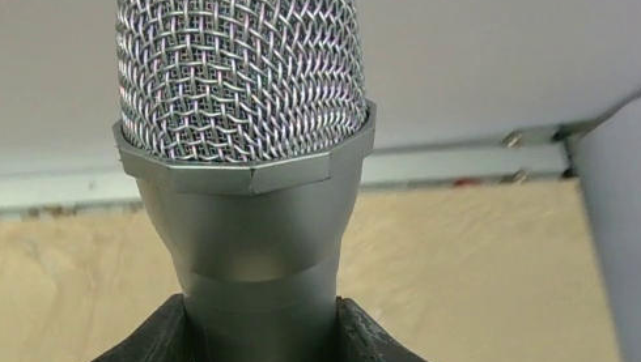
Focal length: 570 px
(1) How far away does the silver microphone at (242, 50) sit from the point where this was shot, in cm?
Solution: about 9.5 cm
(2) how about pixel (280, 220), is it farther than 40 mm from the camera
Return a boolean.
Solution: true
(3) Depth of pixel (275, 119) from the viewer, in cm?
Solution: about 9.8 cm
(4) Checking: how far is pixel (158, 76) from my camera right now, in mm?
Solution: about 97 mm
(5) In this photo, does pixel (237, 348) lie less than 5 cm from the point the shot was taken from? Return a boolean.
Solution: false
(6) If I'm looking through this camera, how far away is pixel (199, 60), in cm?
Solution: about 9.5 cm
